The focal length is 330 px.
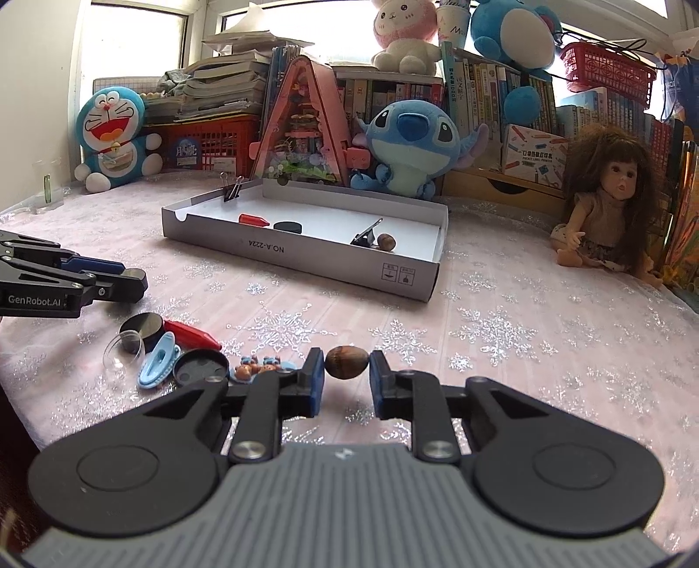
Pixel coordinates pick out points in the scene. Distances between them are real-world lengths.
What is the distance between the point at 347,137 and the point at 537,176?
34.6 centimetres

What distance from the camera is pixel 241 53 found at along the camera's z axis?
0.512m

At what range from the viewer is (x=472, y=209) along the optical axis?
0.514 m

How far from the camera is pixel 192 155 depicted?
64.9 cm

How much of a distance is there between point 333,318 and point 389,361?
0.181ft

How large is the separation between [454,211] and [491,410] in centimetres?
49.5

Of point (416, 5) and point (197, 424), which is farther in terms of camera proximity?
point (416, 5)

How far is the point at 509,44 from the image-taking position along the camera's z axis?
1.440ft

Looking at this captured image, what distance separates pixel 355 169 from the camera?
1.682 ft

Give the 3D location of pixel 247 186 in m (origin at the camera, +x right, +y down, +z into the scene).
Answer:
(-0.151, -0.141, 0.469)

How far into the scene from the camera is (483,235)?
44.1cm

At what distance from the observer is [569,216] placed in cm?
44.1

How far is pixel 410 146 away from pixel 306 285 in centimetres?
28.5

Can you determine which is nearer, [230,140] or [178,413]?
[178,413]

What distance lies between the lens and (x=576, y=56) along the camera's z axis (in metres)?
0.395

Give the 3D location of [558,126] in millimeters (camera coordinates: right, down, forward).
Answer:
(411, -293, 480)

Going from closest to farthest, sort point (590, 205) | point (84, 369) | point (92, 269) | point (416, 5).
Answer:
point (84, 369)
point (92, 269)
point (590, 205)
point (416, 5)

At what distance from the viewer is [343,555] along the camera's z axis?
0.032m

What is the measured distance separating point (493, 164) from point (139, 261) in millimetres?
561

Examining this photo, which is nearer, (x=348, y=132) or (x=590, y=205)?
(x=590, y=205)

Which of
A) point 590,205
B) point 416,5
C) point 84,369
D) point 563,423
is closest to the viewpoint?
point 563,423

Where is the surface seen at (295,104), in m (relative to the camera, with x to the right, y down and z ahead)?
(-0.082, -0.283, 0.472)

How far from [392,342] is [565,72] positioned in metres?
0.721
